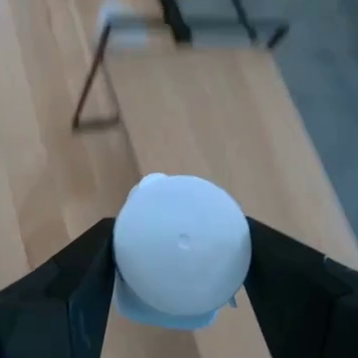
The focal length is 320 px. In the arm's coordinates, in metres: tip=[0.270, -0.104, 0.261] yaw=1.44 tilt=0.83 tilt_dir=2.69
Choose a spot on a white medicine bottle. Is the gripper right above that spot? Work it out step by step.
White medicine bottle: pixel (181, 246)
Going straight down, the gripper lands at: (176, 230)
Gap right in the image ≈ -0.007 m
Gap up in the image ≈ -0.009 m
Image right, in the arm's axes = (cos(yaw), sin(yaw)) = (cos(1.44), sin(1.44)) = (0.130, 0.991)
Image up, in the arm's axes = (-sin(yaw), cos(yaw)) = (-0.991, 0.130)
Move = gap right × image right + gap up × image up = -0.007 × (0.130, 0.991) + (-0.009) × (-0.991, 0.130) = (0.008, -0.008) m
Target = tip + move = (0.270, -0.104) + (0.008, -0.008) = (0.278, -0.112) m
Distance to move = √(0.008² + (-0.008)²) = 0.011 m
Lined up (within 0.02 m)? 0.011 < 0.02, so yes
